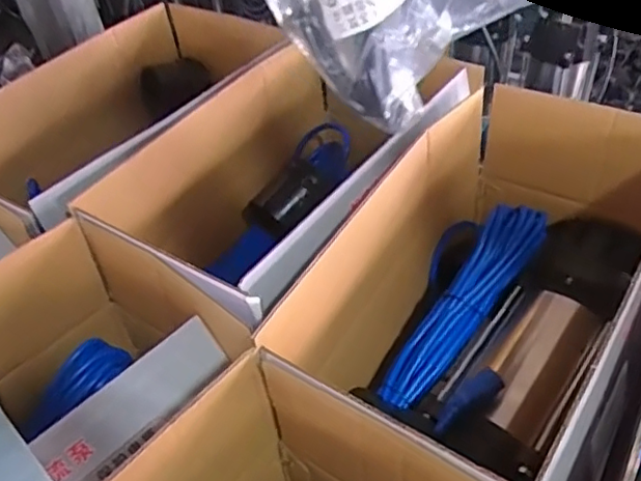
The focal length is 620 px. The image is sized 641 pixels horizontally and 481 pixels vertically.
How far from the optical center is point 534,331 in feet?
2.025

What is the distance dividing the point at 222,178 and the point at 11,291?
274 millimetres

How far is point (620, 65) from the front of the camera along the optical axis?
2381 mm

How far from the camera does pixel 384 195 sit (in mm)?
555

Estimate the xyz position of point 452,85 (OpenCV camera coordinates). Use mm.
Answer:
(142, -167, 671)

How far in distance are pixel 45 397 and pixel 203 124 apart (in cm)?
31.6

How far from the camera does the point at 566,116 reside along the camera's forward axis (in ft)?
2.031

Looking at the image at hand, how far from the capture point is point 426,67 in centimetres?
28.9

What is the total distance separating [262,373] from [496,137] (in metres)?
0.407

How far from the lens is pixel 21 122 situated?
749mm

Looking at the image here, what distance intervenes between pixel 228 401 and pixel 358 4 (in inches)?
11.17

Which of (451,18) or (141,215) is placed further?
(141,215)

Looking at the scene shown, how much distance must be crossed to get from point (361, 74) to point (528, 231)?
0.431 m

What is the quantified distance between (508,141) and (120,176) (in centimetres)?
40.6

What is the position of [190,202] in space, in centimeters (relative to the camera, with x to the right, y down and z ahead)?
(-14.4, -4.2, 69.3)

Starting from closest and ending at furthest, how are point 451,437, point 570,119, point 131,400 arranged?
point 131,400 < point 451,437 < point 570,119

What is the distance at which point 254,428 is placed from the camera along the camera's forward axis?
1.537 feet

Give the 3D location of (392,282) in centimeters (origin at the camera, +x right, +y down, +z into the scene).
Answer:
(7.4, 4.3, 64.3)

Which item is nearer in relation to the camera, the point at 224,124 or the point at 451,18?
the point at 451,18

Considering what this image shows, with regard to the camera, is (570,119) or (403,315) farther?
(403,315)

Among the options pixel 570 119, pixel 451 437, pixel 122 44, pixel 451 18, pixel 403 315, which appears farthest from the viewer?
pixel 122 44

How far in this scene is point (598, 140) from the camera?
61.2 cm

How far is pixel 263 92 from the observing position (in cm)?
73.6
